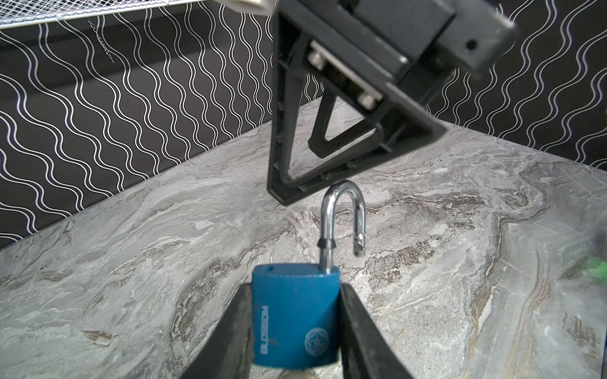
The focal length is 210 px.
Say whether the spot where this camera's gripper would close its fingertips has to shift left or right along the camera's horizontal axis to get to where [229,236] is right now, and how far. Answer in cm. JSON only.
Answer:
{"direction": "left", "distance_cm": 12.2}

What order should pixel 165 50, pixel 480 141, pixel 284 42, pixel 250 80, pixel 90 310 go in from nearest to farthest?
pixel 284 42 → pixel 90 310 → pixel 165 50 → pixel 480 141 → pixel 250 80

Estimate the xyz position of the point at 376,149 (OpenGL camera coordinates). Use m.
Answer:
(0.029, 0.010, -0.079)

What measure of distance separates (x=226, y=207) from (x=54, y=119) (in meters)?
0.362

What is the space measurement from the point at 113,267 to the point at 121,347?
5.19 inches

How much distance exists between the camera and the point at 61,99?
403mm

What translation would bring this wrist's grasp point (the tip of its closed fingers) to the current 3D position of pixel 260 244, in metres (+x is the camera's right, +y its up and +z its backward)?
(-0.064, -0.056, -0.268)

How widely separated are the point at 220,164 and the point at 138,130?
0.650ft

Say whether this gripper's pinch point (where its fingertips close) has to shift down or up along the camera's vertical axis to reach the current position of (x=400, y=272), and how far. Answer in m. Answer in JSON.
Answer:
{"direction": "down", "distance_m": 0.078}

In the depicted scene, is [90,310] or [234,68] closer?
[90,310]

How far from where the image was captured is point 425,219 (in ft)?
1.211

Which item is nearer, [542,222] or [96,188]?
[542,222]

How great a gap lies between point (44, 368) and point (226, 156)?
42.0 cm

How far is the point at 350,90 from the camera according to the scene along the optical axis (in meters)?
0.076

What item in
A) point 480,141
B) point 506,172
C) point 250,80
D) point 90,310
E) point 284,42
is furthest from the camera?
point 250,80

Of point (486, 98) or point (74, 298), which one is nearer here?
point (74, 298)

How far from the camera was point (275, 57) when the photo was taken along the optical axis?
7.7cm

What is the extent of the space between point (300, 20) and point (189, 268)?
1.225 feet

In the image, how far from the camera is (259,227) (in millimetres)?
387

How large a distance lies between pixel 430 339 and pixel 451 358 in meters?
0.023

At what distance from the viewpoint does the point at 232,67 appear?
0.581 metres

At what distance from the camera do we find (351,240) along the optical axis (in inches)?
13.86

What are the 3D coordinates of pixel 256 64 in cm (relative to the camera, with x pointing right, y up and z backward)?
(-12.1, 30.8, -62.2)

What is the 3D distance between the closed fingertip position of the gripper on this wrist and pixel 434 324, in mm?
266

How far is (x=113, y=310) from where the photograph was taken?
30.4 cm

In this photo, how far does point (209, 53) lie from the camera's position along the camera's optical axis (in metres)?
0.533

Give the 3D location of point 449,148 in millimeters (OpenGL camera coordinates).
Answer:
(357, 64, -500)
